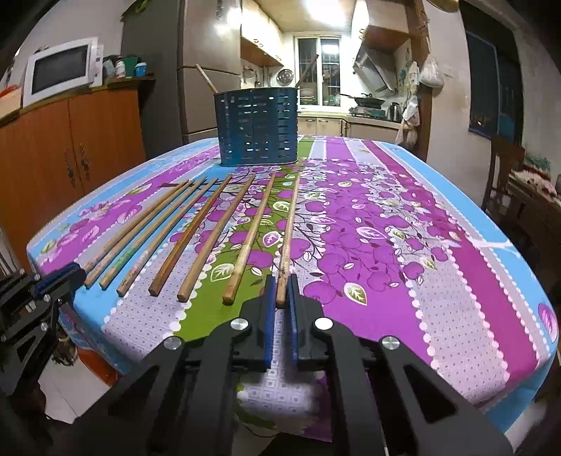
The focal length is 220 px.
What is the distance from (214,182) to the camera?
308 millimetres

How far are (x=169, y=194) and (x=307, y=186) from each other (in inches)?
7.72

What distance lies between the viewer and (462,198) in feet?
0.864

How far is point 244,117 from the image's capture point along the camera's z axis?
32.8 cm

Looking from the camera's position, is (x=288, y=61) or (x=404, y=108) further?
(x=288, y=61)

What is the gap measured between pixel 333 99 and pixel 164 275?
3.908 meters

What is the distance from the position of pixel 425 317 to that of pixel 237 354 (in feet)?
0.365

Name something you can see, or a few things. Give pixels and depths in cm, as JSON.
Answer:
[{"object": "blue slotted utensil holder", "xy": [258, 128], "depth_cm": 33.8}, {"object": "floral tablecloth", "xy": [403, 245], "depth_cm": 16.7}]

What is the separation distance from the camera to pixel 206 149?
0.579 m

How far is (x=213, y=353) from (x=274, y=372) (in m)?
0.041

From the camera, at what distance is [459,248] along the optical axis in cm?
15.8

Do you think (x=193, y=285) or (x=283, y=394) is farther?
(x=193, y=285)

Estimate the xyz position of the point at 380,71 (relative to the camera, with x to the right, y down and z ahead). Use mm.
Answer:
(1035, -1694, 1616)

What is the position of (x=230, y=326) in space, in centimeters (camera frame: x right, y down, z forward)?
(-2.0, 3.7, 7.7)

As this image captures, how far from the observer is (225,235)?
0.614 ft

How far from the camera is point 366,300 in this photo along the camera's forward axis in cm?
12.2

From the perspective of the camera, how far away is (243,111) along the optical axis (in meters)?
0.322

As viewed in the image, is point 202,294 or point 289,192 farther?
point 289,192
